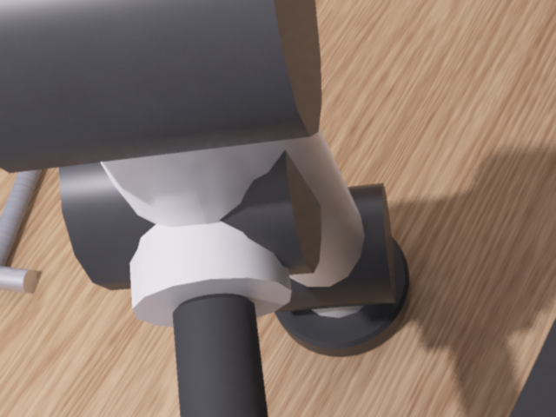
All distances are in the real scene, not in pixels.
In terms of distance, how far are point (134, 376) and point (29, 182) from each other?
0.933 ft

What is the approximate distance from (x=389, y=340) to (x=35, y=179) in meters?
0.471

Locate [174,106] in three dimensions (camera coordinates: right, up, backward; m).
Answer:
(-0.034, 0.033, -0.251)

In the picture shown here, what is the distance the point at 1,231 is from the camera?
896 millimetres

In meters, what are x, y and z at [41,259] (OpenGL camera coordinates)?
(-0.275, -0.059, -0.896)

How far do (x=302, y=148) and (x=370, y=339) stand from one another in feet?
1.254

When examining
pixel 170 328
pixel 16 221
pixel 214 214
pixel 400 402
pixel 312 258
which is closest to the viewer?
pixel 214 214

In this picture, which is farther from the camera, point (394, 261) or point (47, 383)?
point (47, 383)

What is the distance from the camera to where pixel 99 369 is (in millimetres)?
813

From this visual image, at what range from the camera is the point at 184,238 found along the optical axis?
37.4 centimetres

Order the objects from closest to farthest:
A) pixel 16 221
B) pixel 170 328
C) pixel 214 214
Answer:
pixel 214 214 → pixel 170 328 → pixel 16 221

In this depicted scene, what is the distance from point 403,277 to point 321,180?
32.8cm

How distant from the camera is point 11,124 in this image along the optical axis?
261 mm

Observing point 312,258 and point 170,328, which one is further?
point 170,328

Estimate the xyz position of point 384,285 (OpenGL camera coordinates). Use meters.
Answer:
(0.090, -0.065, -0.655)

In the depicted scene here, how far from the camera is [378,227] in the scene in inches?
25.40

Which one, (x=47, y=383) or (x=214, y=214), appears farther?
(x=47, y=383)

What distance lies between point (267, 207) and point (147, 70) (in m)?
0.142

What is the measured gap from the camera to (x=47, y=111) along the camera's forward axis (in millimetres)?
256

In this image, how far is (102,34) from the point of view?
238mm

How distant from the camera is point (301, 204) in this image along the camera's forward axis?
39.9 cm

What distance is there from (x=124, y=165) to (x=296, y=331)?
45.4cm

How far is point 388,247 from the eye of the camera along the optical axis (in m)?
0.677
